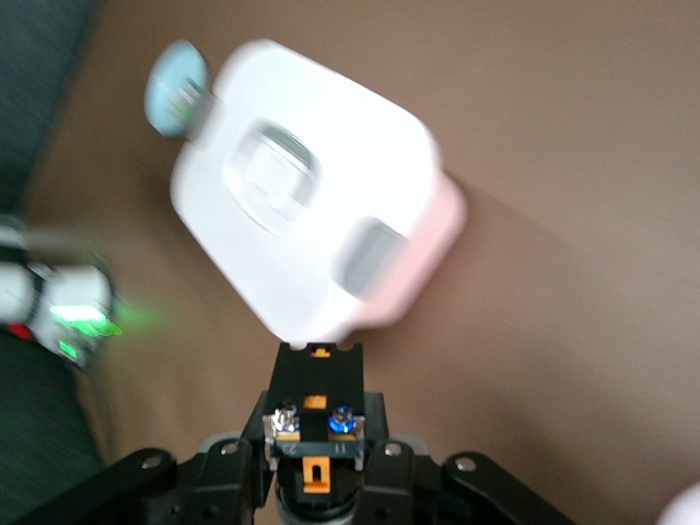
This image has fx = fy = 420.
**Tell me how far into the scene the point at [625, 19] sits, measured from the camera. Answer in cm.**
40.6

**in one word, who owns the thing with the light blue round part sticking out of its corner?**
unknown

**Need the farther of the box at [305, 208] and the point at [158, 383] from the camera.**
point at [158, 383]

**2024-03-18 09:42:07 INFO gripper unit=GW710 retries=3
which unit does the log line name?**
the log line names unit GW710.

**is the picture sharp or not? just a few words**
no, quite blurry in places

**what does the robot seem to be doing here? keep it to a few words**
handling a white and pink container

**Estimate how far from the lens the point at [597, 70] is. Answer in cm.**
41.3

